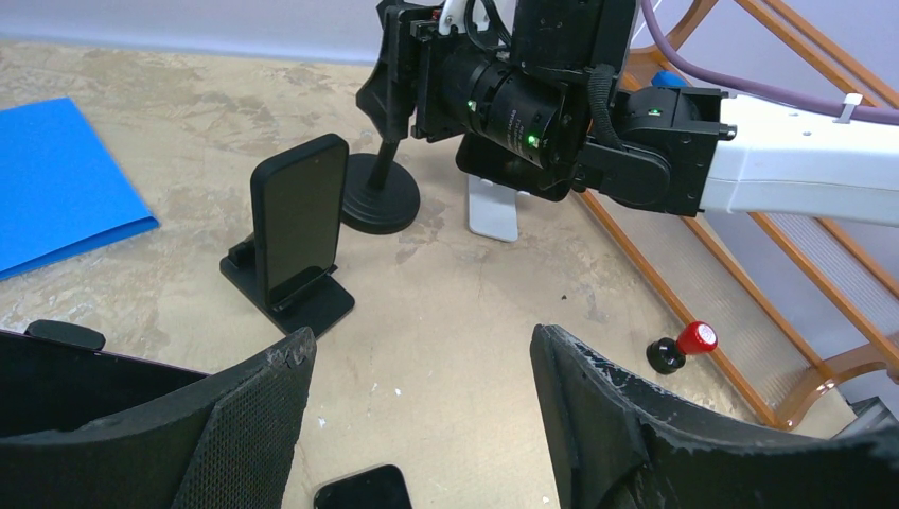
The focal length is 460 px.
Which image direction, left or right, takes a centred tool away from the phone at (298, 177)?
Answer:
right
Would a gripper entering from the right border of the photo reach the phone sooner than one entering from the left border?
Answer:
no
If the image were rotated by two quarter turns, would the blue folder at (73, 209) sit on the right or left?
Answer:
right
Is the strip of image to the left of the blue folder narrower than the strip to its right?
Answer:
yes
